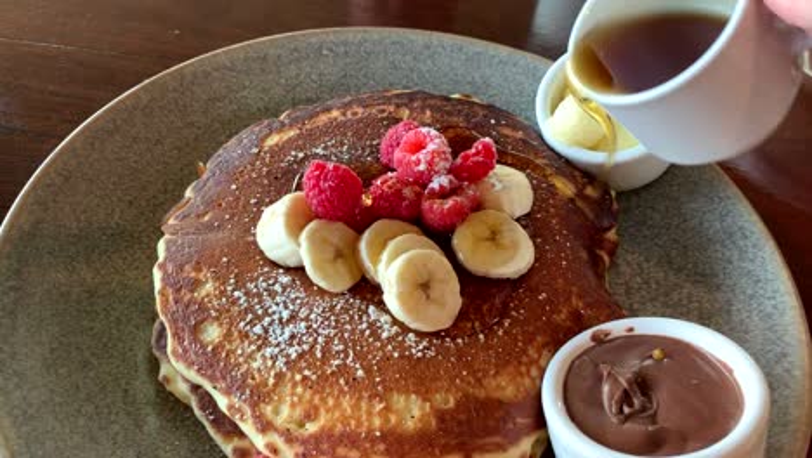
What is the distance between the banana slice at column 422, row 290 and the red raspberry at column 333, row 191, measured point to point, in millimetres? Roughly is fine. -> 49
please estimate depth for the banana slice at column 422, row 290
In millimetres, please. Roughly is fine. -> 466
Distance of pixel column 354, row 307 from the lens, in millimetres? Roughly is fine. -> 474
If you measured from the camera, would the white ramekin at column 592, row 160 or pixel column 328, row 347 be closer? -> pixel column 328, row 347
Give me the depth of the red raspberry at column 333, row 191. In millimetres, please. Roughly is fine. -> 478
What depth would a depth sensor at the camera report for the butter pat at column 585, row 129, in millimetres? Roughly is fine. -> 544
